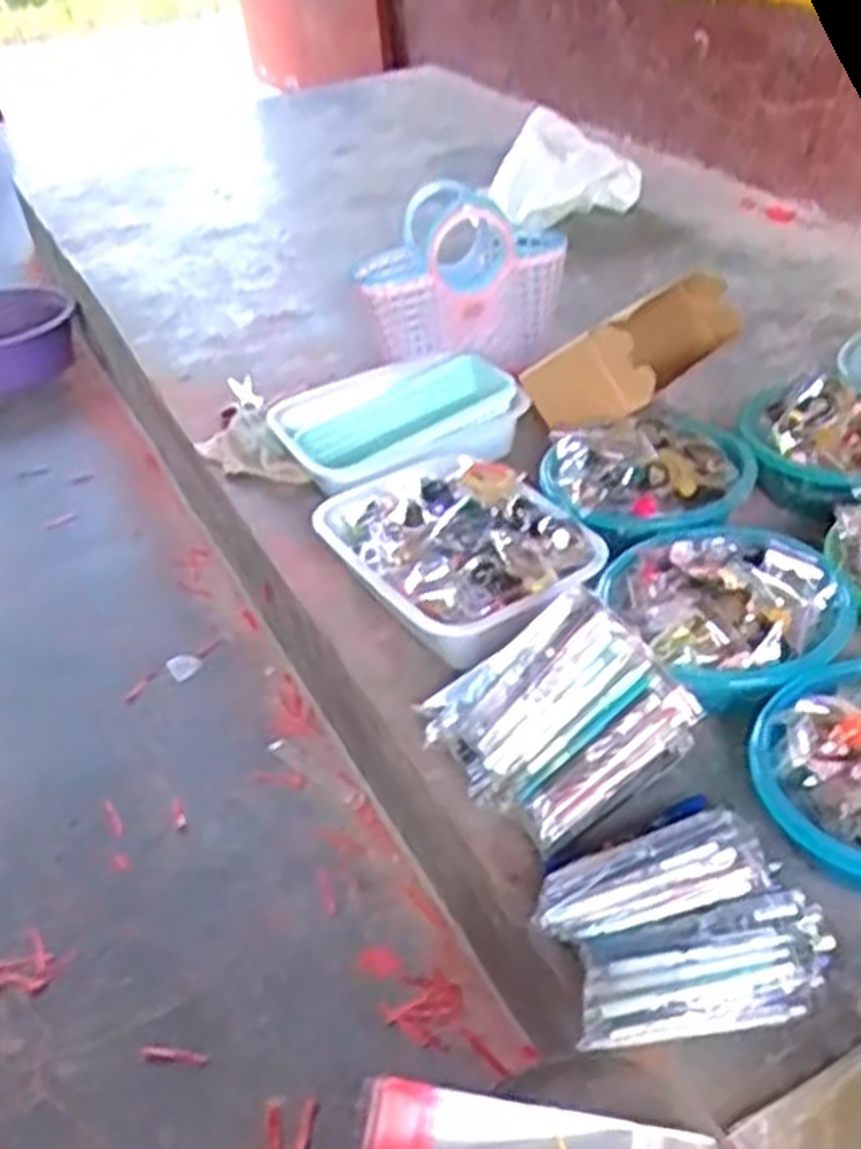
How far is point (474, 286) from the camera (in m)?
1.285
